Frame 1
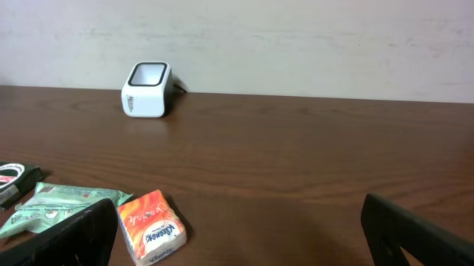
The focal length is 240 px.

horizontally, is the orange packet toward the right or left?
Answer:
Left.
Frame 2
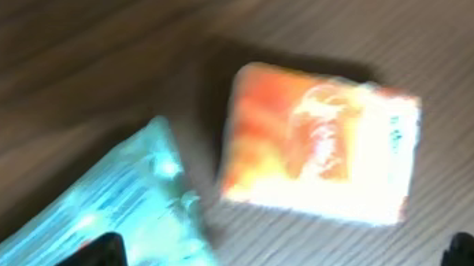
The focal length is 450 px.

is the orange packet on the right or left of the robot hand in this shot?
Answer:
Right.
